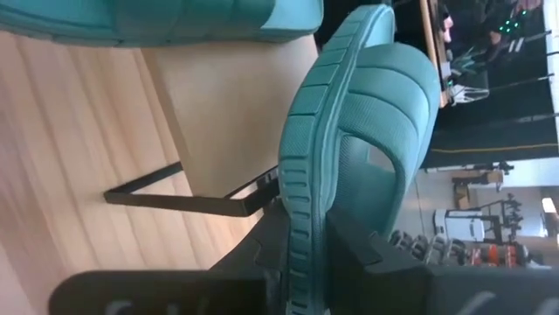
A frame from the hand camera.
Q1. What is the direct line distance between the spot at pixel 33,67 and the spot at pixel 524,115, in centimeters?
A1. 429.4 centimeters

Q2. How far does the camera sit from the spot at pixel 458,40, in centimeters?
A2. 256.5 centimeters

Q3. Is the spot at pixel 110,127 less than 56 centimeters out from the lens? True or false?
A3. true

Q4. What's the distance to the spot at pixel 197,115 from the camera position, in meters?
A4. 0.170 meters

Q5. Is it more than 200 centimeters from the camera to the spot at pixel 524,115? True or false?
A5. true

